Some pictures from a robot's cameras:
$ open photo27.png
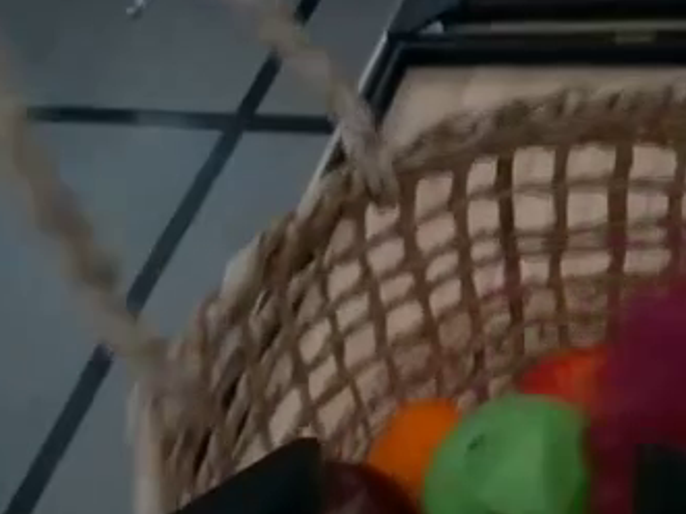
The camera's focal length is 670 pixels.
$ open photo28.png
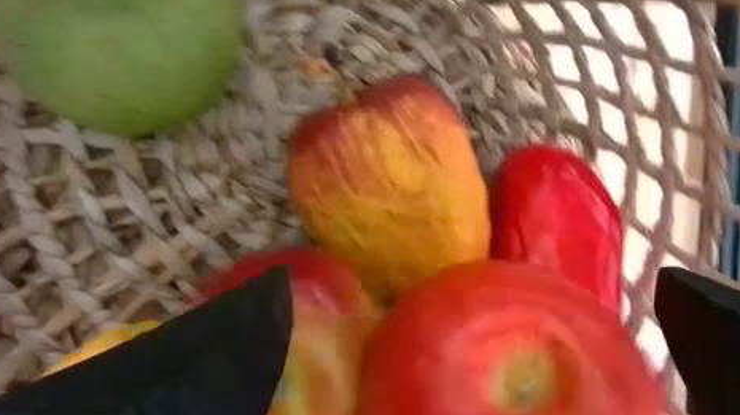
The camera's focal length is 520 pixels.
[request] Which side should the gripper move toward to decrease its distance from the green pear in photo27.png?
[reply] right
